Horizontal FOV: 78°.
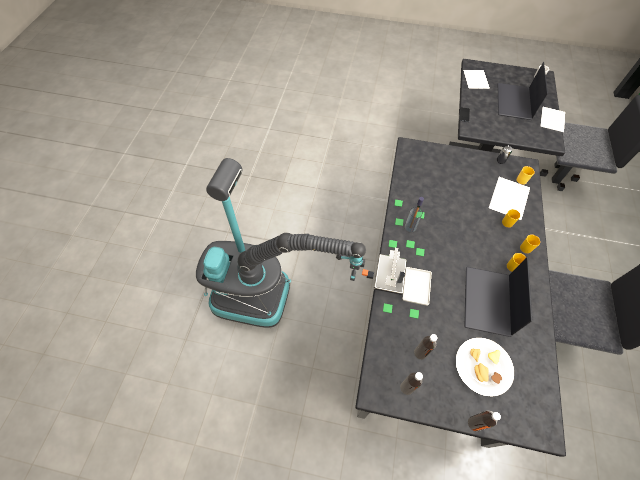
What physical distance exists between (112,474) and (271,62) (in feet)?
12.931

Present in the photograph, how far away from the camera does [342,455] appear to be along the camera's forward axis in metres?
2.395

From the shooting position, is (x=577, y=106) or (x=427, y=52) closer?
(x=577, y=106)

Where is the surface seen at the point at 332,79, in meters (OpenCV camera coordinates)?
(0.133, -1.703, 4.201)

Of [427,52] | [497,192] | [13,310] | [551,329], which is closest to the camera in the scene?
[551,329]

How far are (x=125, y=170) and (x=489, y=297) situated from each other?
3.124 meters

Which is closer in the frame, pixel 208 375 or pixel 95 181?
pixel 208 375

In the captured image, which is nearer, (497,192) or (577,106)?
(497,192)

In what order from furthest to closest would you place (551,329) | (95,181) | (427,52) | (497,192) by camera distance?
(427,52) > (95,181) > (497,192) > (551,329)

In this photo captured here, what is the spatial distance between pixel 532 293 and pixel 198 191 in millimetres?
2632

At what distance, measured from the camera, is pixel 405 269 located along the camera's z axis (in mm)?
2194

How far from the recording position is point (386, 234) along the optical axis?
233.8 cm

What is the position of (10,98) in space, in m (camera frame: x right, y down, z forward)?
(-3.111, -1.422, 3.981)

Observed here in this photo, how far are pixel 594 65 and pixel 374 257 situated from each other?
3.573 metres

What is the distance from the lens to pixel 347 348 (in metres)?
2.729

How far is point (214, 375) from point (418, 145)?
6.789 ft

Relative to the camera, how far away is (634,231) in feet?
10.692

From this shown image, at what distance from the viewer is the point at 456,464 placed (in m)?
2.378

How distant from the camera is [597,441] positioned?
245.3cm

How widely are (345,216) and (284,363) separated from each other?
1286 mm

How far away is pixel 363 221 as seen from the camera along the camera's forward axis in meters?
3.273

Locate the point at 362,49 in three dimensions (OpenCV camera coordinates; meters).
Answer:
(0.481, -2.154, 4.478)

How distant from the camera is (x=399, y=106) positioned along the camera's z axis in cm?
399.9
